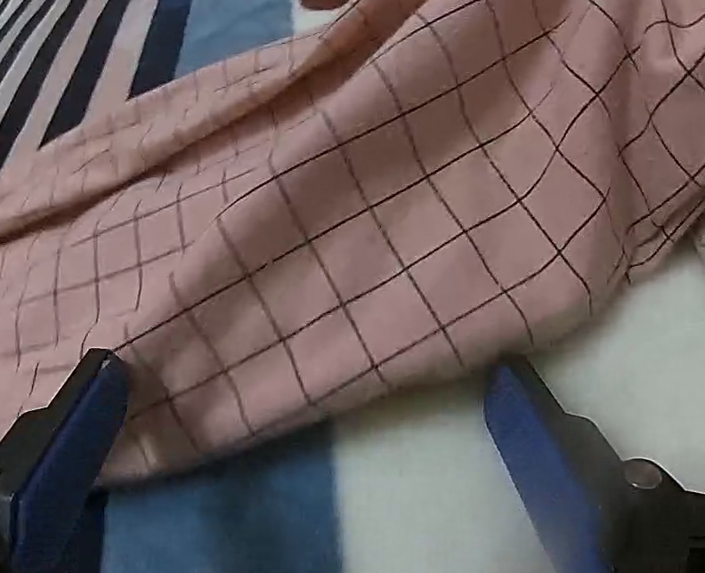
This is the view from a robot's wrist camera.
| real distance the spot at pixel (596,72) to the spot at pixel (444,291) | 2.3 inches |
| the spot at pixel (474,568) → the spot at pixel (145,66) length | 11.5 inches |
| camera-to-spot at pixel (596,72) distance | 4.1 inches |
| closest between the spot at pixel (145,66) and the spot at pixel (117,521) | The spot at pixel (117,521) |
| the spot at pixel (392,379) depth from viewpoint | 4.5 inches |
